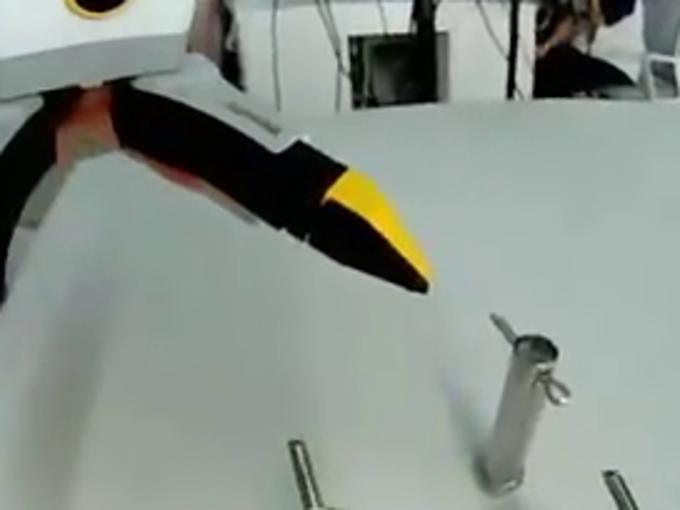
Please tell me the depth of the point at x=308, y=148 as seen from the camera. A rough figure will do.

about 19 cm

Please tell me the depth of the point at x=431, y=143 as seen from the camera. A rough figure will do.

about 46 cm

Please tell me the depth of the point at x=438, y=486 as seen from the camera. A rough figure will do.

about 17 cm

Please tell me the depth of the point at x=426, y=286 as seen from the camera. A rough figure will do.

about 18 cm

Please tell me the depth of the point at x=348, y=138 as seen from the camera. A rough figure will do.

about 48 cm

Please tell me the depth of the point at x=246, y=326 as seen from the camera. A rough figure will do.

about 26 cm

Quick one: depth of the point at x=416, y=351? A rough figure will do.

about 23 cm

